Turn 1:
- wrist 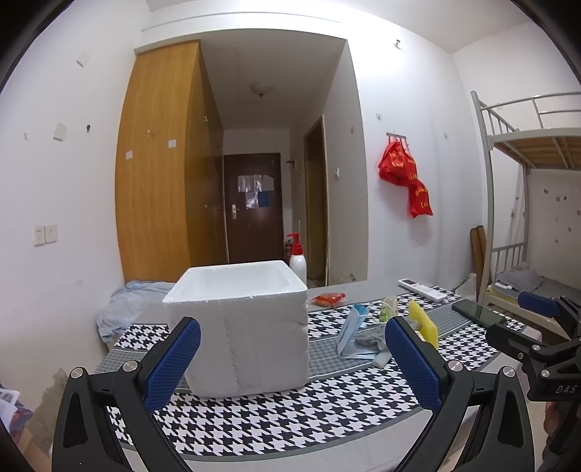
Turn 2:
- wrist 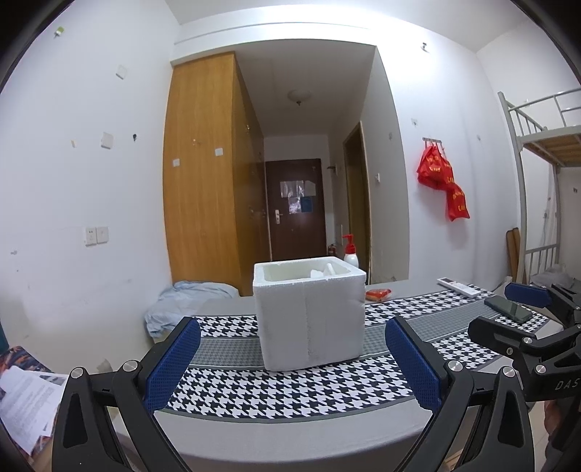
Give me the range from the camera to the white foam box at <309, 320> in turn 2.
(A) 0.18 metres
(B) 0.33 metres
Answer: B
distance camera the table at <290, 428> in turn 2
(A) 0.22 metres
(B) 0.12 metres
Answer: A
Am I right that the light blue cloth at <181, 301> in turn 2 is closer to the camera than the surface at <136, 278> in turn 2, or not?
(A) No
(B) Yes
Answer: A
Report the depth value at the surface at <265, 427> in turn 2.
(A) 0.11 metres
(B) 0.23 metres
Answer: B
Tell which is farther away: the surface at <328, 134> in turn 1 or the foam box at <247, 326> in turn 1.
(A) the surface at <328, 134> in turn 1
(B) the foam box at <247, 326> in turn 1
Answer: A
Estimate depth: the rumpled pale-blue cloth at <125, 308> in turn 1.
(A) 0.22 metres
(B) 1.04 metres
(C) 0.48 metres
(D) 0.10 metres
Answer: B
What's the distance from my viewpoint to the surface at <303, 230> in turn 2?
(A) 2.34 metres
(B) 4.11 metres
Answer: B
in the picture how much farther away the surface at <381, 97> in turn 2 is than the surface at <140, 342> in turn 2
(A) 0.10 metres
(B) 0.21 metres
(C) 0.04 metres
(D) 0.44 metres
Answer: D
